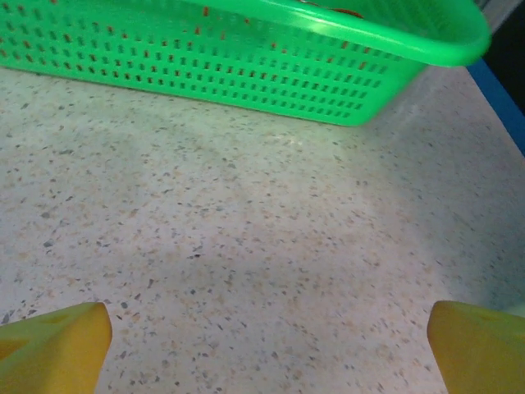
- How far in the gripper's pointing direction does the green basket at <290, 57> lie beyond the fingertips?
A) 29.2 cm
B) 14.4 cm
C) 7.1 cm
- B
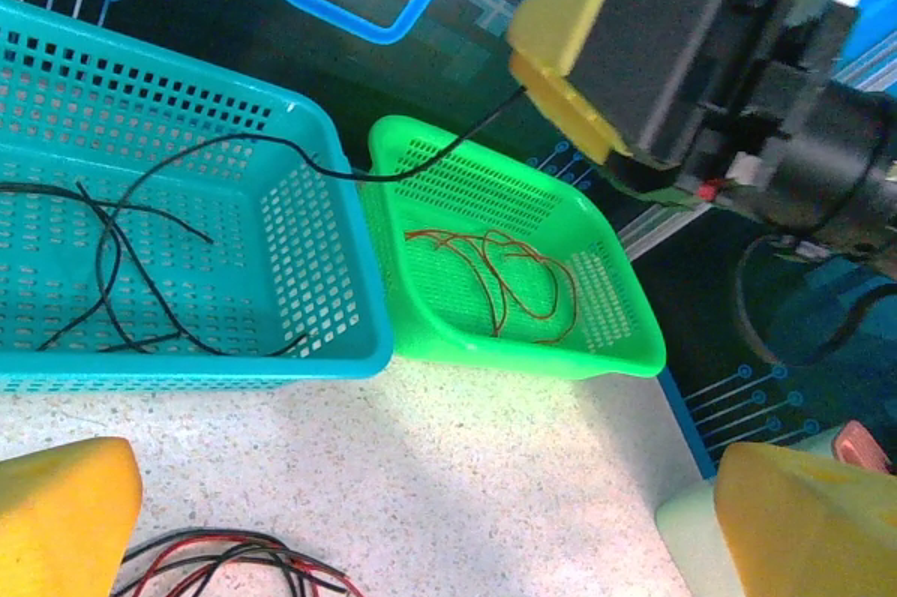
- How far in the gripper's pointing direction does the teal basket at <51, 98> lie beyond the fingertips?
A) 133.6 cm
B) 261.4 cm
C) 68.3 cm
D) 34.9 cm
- D
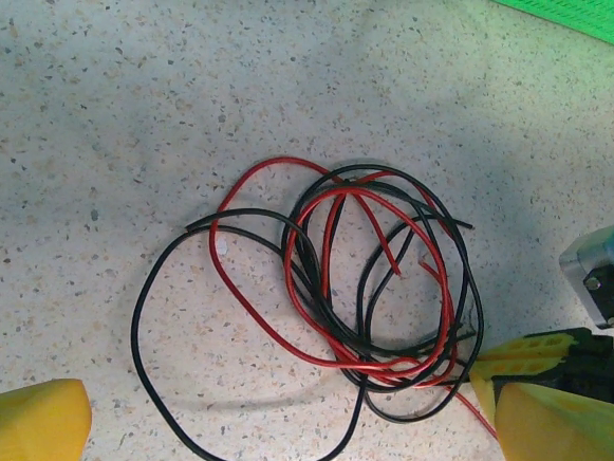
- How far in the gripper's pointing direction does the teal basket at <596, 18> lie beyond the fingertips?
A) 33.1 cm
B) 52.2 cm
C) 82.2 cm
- A
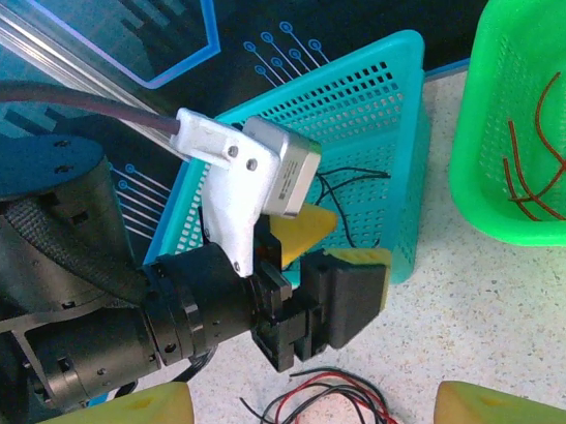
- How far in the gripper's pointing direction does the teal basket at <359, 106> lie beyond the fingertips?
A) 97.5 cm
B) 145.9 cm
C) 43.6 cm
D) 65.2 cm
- C
